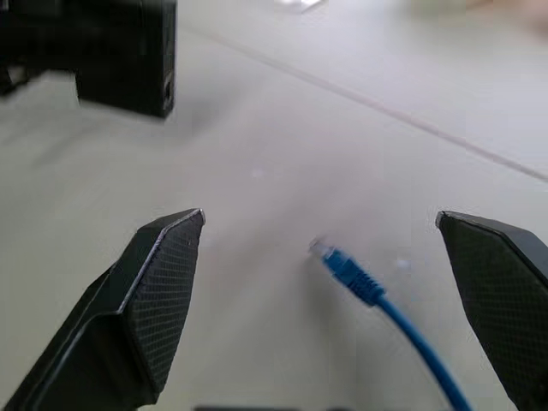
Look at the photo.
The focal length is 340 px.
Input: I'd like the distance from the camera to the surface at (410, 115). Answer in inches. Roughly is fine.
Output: 9
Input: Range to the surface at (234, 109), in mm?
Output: 239
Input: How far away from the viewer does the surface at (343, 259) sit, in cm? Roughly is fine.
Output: 15
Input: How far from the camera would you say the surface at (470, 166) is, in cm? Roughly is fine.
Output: 20
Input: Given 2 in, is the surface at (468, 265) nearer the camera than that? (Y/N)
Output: N
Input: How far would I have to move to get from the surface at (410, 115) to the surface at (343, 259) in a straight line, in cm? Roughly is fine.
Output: 14
